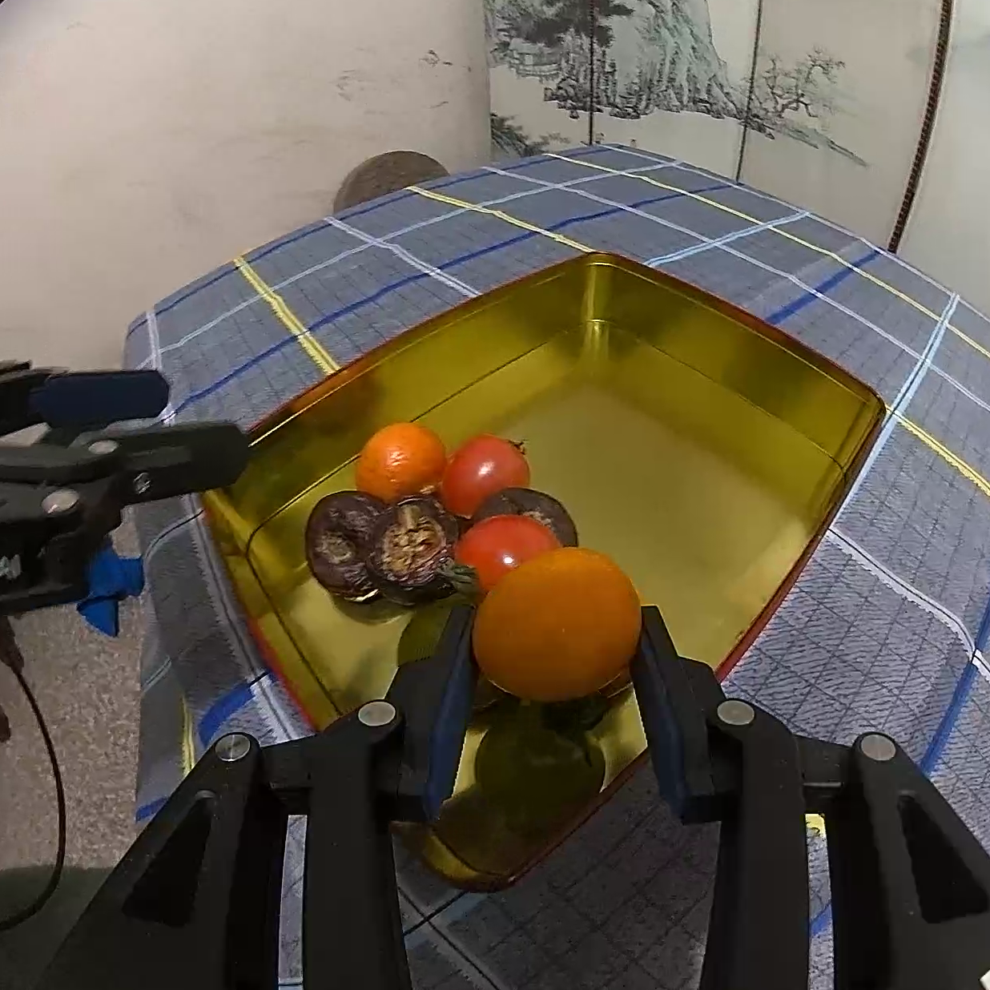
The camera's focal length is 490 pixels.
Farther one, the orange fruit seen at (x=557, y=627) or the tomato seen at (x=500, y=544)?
The tomato
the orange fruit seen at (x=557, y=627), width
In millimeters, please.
37 millimetres
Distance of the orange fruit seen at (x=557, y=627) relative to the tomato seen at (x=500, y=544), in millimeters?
39 millimetres
